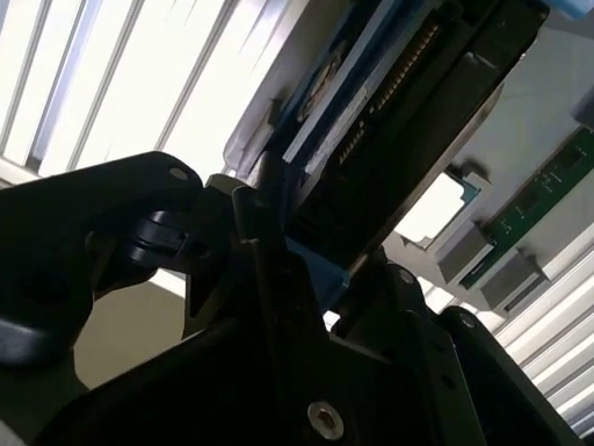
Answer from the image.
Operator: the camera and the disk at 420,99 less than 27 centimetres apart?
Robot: Yes.
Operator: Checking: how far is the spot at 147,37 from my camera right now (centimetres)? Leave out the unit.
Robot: 23.4
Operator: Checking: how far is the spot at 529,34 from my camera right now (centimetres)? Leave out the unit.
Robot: 10.9
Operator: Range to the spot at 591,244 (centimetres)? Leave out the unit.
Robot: 28.8
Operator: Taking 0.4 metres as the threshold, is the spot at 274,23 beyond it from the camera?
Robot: No.
